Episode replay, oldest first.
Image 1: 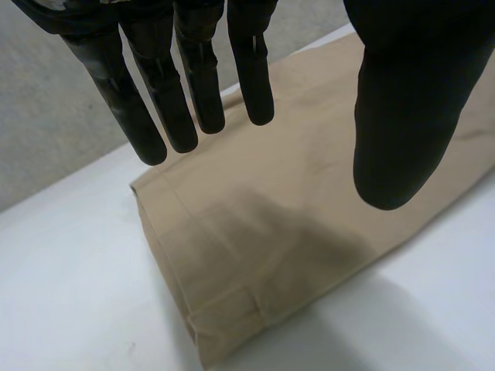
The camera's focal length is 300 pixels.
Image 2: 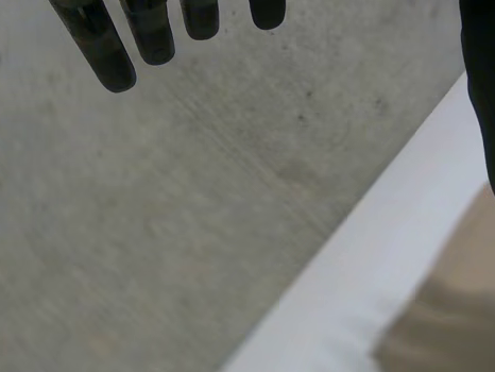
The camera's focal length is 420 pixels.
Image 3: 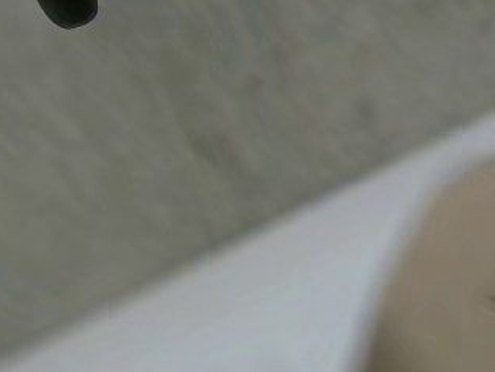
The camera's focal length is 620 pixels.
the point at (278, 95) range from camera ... 669 mm.
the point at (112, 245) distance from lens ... 630 mm.
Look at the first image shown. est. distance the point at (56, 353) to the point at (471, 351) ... 363 mm.
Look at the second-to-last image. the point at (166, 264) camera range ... 561 mm.
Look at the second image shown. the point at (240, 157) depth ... 593 mm.
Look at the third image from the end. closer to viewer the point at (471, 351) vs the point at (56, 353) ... The point at (471, 351).
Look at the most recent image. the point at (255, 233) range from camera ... 666 mm.
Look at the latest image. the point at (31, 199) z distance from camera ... 602 mm.
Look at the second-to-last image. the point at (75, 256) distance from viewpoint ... 542 mm.
